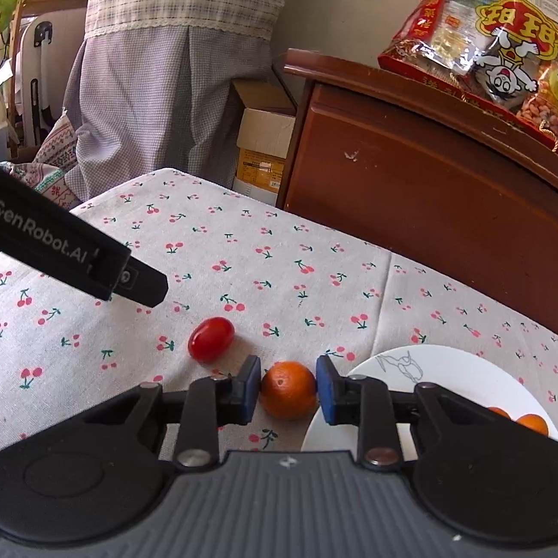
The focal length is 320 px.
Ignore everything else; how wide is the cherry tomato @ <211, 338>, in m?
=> 0.021 m
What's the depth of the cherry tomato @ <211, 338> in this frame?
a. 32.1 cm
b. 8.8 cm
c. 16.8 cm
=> c.
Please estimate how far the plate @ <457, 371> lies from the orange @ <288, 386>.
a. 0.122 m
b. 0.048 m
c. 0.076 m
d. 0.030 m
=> a.
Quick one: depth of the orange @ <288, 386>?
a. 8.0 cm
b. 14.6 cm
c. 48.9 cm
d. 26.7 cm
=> b.
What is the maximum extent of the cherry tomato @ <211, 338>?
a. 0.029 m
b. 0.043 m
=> a.
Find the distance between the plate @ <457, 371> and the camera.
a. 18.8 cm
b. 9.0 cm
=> a.
